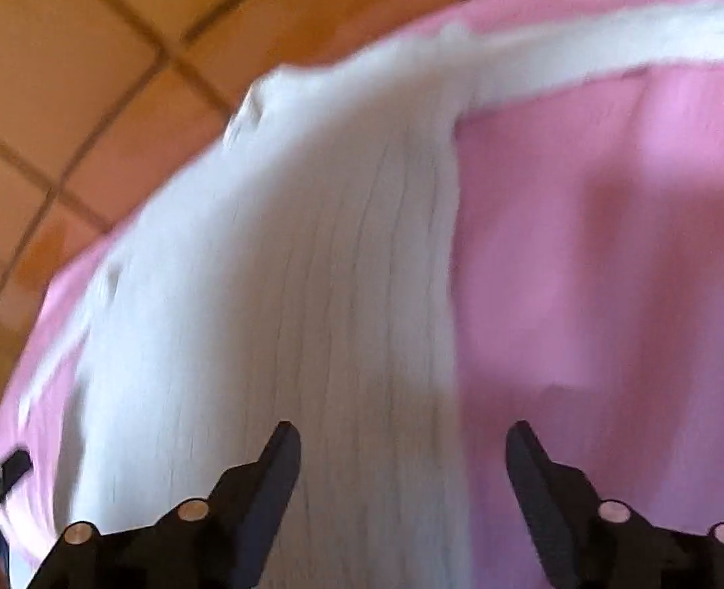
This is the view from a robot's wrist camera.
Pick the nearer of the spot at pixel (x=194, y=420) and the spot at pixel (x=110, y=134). spot at pixel (x=194, y=420)
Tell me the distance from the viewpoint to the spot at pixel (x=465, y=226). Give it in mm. 234
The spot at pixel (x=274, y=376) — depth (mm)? 260
